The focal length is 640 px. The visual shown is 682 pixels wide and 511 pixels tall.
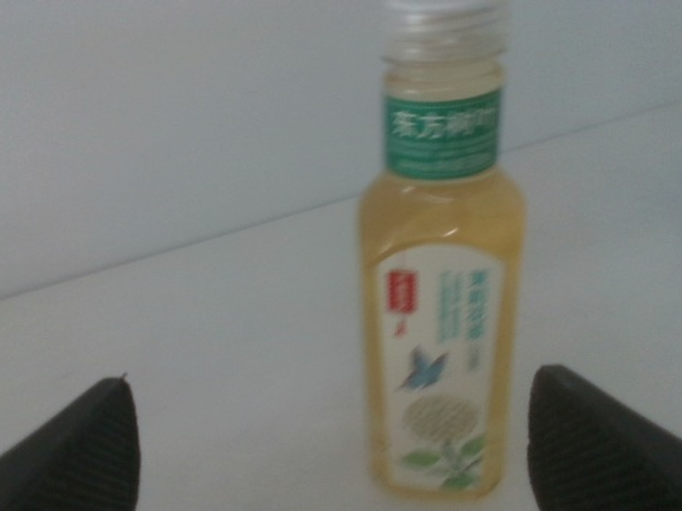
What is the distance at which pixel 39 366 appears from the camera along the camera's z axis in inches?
15.73

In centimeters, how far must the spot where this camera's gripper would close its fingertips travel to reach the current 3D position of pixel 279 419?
23.6

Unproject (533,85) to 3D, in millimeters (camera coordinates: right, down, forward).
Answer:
(182, -161, 622)

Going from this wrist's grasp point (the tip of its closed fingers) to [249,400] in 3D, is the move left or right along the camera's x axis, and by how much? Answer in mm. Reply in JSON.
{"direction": "left", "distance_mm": 50}

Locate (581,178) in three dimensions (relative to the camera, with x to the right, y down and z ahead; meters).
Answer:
(0.216, -0.070, 0.591)

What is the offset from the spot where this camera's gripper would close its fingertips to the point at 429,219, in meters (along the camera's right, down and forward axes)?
(0.032, -0.044, 0.102)

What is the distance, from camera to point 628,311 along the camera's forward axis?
1.362ft

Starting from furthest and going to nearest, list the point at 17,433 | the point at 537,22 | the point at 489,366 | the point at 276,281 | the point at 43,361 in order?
the point at 537,22
the point at 276,281
the point at 43,361
the point at 17,433
the point at 489,366

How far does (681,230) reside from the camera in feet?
1.625

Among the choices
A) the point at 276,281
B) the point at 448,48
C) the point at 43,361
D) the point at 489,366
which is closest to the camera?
the point at 448,48

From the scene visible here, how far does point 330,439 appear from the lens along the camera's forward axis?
1.094 ft

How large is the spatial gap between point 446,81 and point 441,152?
2.3 centimetres

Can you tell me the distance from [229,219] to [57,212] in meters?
0.135

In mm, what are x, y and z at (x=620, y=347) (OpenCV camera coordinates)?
(162, 54, 386)

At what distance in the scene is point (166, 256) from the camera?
0.516 meters

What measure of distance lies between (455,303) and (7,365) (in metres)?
0.308

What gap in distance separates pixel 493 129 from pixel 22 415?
1.000ft

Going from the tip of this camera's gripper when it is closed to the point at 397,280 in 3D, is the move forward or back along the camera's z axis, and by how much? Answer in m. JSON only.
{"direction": "forward", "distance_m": 0.113}

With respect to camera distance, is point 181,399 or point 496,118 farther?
point 181,399

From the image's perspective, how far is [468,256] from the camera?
223 mm

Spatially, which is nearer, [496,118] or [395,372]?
[496,118]

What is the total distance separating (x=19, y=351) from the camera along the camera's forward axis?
415mm

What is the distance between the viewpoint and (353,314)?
16.99 inches

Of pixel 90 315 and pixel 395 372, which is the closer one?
pixel 395 372

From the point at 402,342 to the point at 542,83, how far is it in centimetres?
45.7

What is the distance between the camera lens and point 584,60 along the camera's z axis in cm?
63.6

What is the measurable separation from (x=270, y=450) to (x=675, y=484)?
26.9 cm
